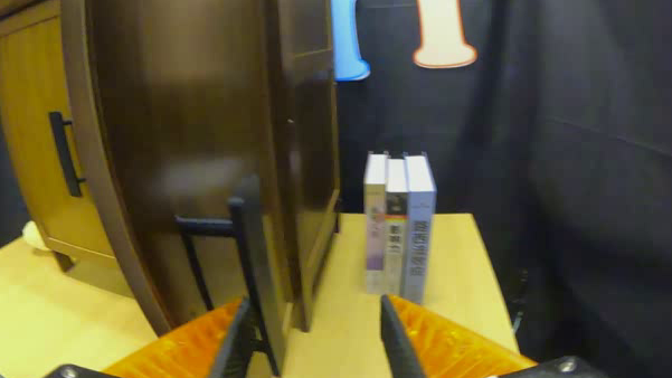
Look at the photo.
What's the additional depth of the spot at x=396, y=233 compared with the spot at x=443, y=334? Answer in centimetres.
Answer: approximately 11.9 centimetres
The spot at x=550, y=0 is how far from the camera? Answer in centimetres.
Answer: approximately 50.3 centimetres
distance camera the spot at x=451, y=338
Answer in centimetres.
Answer: approximately 9.8 centimetres
Can you estimate how far the spot at x=396, y=233 is from the spot at x=550, y=0? Answer in centimetres.
Answer: approximately 63.7 centimetres
Tell me the distance between the camera and the spot at x=494, y=362. Answer in centimetres.
Answer: approximately 8.0 centimetres
